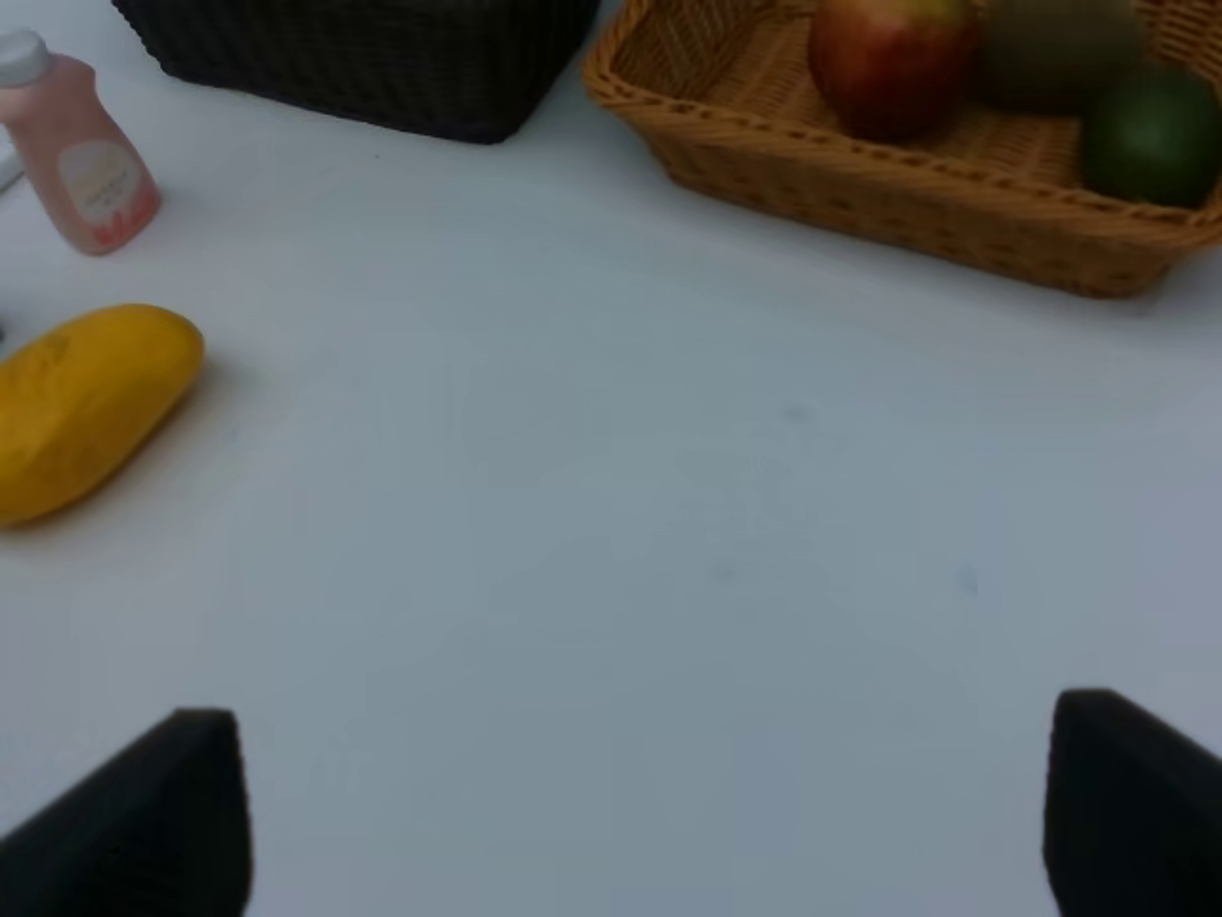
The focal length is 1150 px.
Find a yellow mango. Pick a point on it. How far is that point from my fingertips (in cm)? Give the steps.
Where the fingertips would meet: pixel (654, 762), depth ≈ 12.0 cm
Yellow mango: pixel (86, 407), depth ≈ 45.0 cm
Forward = object depth - fingertip depth = 45.0 - 12.0 = 33.0 cm
Right of the fingertips ≈ -20.7 cm
Down from the fingertips ≈ -5.3 cm
Straight-line distance = sqrt(forward^2 + right^2 + down^2) = sqrt(33.0^2 + (-20.7)^2 + (-5.3)^2) = 39.3 cm
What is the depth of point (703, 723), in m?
0.398
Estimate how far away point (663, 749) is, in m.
0.393
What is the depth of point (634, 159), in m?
0.597
